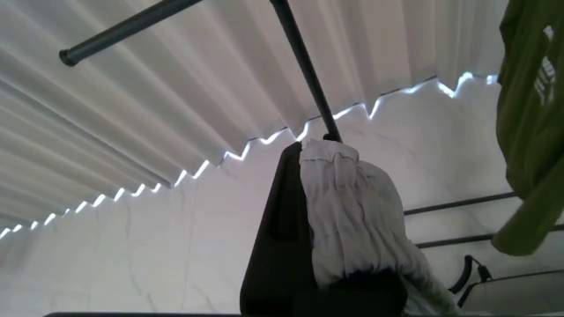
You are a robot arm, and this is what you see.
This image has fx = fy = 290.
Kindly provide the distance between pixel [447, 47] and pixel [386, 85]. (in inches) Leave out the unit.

11.9

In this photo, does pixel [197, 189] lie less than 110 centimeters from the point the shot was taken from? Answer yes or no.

No.

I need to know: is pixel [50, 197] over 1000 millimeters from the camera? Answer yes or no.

Yes.

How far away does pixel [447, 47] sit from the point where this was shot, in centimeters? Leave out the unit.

121.8

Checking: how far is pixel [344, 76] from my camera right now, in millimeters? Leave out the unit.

1352

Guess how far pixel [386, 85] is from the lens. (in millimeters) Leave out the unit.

1425

